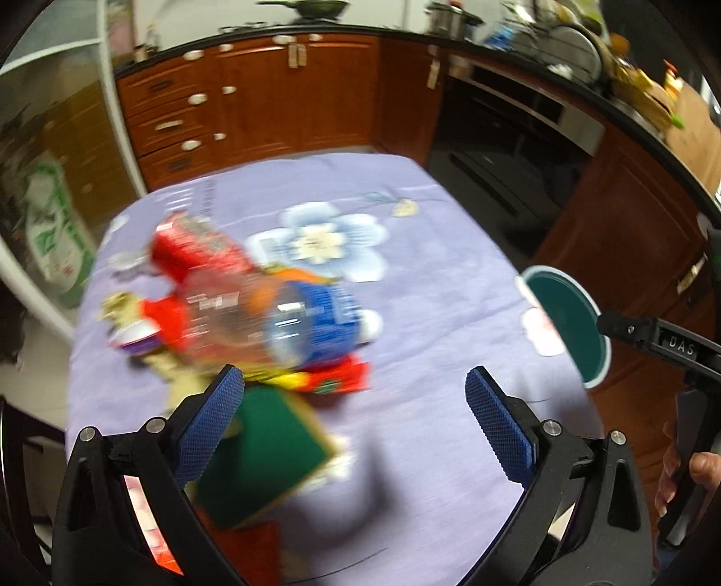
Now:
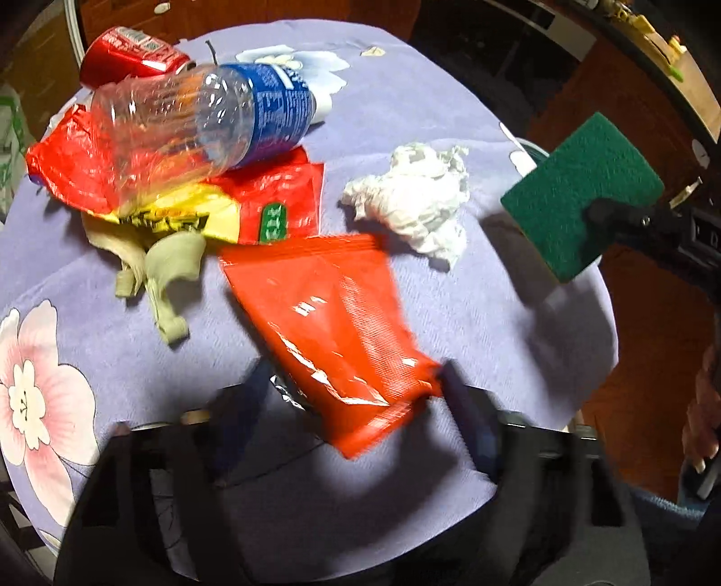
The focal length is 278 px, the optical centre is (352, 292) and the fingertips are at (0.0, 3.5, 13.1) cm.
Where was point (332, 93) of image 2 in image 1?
[374, 280]
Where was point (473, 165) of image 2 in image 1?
[488, 349]
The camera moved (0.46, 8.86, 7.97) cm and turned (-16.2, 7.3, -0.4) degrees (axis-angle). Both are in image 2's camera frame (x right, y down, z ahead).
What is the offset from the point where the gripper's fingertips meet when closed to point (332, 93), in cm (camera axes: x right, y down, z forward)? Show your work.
Match in image 1: (374, 280)
Lens distortion: too large to triangulate
Estimated depth ≈ 20.6 cm
Right of the camera ≈ -1.8 cm
Down from the camera ≈ -18.3 cm
From the fingertips = (right, down, depth) − fingertips = (-1.8, -18.3, 20.6) − (0.0, 3.5, 13.1) = (-1.8, -21.8, 7.5) cm
If I closed now, would that point be between the fingertips? no
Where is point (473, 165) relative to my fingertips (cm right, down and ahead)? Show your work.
Match in image 1: (488, 349)
Lens distortion: too large to triangulate
Estimated depth ≈ 19.9 cm
Right of the camera ≈ 10.1 cm
Down from the camera ≈ -10.6 cm
From the fingertips = (right, down, depth) − fingertips = (10.1, -10.6, 19.9) − (0.0, 3.5, 13.1) = (10.1, -14.1, 6.8) cm
If I closed now, would that point be between the fingertips? no
